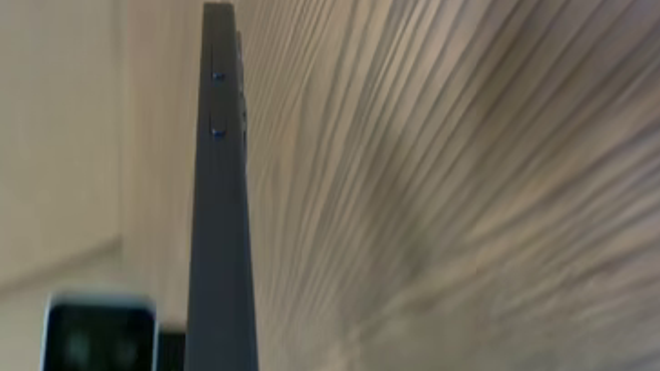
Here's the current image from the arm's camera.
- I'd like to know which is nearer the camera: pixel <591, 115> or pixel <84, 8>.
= pixel <591, 115>
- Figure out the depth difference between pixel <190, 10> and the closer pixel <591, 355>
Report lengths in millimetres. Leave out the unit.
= 177
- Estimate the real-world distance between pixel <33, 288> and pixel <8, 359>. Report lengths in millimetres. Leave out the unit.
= 127
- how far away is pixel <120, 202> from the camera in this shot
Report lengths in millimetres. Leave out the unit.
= 838
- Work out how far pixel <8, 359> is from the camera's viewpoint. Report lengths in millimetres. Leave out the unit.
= 880
